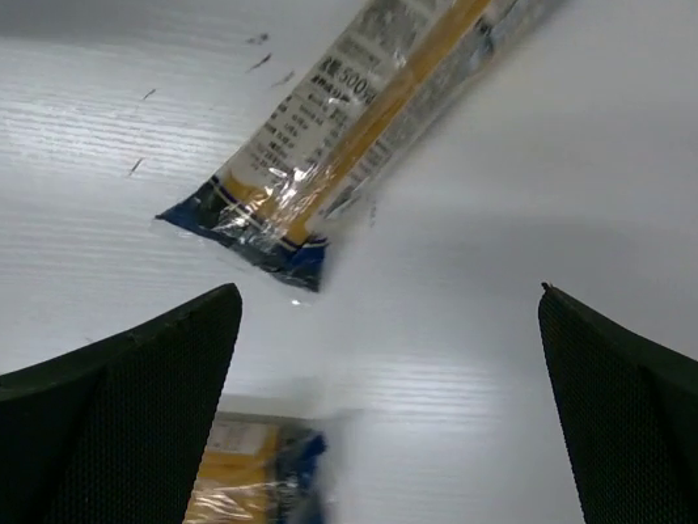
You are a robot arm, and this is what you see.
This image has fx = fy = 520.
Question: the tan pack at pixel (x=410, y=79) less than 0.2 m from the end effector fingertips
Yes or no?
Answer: Yes

